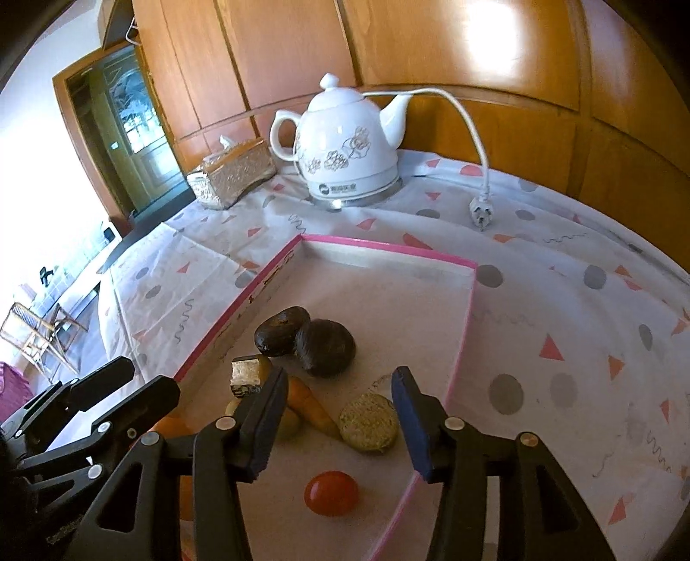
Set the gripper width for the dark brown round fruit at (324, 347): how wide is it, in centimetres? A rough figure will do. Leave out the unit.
4

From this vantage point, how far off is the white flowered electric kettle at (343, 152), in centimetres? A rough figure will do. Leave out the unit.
30

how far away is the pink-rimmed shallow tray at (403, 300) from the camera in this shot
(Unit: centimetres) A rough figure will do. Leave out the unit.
22

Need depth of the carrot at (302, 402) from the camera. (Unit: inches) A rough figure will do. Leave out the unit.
6

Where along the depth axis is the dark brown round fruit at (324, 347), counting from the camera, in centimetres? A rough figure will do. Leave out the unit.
18

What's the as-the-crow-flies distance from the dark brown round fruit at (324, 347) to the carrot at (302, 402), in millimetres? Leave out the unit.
40

